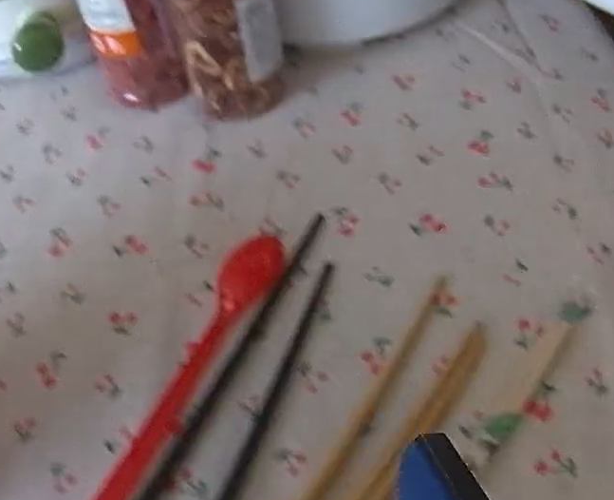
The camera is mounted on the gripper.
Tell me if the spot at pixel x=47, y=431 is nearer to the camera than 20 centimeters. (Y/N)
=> N
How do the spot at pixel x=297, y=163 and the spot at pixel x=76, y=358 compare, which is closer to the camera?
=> spot at pixel x=76, y=358
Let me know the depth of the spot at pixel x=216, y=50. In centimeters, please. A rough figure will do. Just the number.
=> 37
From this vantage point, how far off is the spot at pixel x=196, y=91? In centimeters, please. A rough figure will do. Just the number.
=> 41
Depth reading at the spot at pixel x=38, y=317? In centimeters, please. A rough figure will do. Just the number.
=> 33
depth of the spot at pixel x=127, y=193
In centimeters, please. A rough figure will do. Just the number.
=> 38
